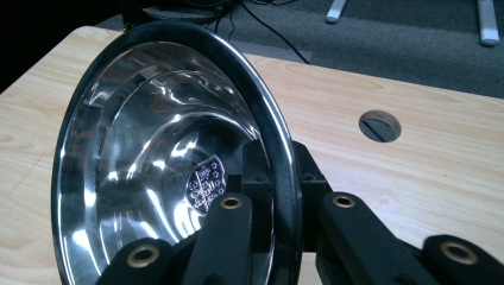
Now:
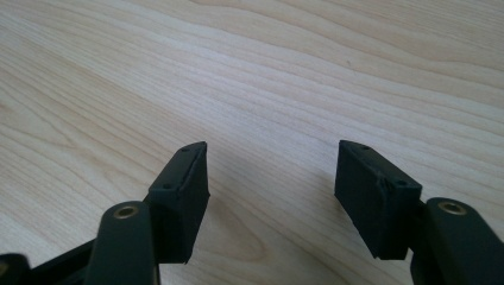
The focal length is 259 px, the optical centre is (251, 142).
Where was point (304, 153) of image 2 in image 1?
out of view
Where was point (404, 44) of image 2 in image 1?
out of view
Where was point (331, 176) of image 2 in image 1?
out of view
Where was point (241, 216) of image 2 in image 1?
out of view
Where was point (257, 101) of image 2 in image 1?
out of view
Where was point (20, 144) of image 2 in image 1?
out of view
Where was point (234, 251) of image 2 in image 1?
out of view
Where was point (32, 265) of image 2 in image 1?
on the gripper
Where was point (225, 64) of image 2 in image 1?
out of view
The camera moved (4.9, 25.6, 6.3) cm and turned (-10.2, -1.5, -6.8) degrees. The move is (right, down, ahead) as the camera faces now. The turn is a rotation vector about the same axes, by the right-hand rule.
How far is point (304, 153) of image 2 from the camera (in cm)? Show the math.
Match in image 1: out of view, so can't triangulate
Depth ≈ 11.8 cm
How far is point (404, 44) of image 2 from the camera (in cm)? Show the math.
Match in image 1: out of view, so can't triangulate
Depth ≈ 13.9 cm
